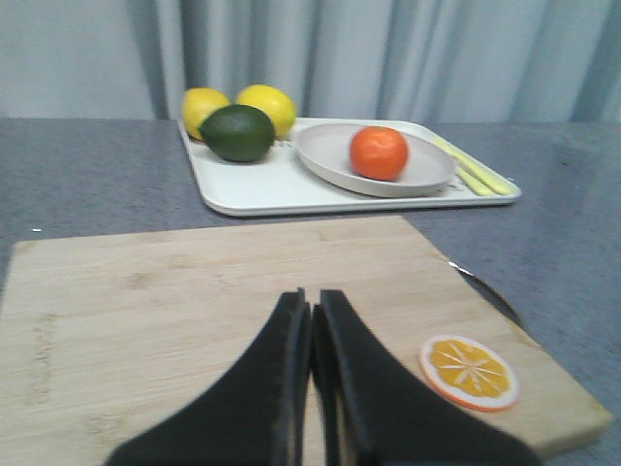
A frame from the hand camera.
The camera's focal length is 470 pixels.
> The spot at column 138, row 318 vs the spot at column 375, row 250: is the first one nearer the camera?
yes
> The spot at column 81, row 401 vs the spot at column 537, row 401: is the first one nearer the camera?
yes
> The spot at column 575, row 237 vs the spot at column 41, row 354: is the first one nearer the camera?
no
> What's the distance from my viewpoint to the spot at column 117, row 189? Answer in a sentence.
The spot at column 117, row 189 sits about 470 millimeters away.
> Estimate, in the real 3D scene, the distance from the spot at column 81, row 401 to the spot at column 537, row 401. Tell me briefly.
Approximately 254 millimeters.
